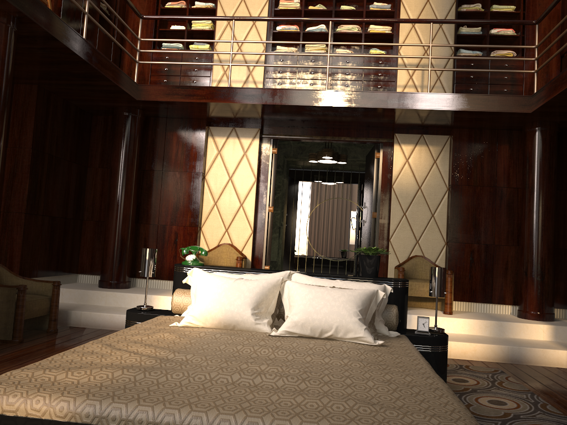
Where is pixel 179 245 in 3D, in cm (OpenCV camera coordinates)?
(-115, 37, 545)

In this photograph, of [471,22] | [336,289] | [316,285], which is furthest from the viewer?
[471,22]

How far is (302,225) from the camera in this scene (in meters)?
7.34

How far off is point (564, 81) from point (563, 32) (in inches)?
18.4

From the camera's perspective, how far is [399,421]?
1.30 m

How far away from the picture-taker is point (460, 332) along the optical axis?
4458mm

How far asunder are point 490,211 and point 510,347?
1637mm

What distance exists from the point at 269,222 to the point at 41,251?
93.4 inches

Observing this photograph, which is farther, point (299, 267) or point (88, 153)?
point (299, 267)

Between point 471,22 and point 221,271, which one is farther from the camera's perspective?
point 471,22

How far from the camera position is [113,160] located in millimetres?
5223

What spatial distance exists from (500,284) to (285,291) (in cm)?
334

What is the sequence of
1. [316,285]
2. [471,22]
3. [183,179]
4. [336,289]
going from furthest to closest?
[183,179] > [471,22] > [316,285] > [336,289]

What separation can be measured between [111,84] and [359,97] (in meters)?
2.31

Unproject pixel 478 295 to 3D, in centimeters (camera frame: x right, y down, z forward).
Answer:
(202, 86, 509)

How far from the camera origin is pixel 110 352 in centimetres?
184

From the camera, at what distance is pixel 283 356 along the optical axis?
6.43 feet

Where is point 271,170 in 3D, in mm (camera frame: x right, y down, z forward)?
(-138, -486, 5712)

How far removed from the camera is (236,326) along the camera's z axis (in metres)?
2.45

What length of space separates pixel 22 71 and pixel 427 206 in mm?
4129

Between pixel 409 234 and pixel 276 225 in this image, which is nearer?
pixel 409 234

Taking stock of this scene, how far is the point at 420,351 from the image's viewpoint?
282 cm

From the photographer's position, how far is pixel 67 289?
486 centimetres
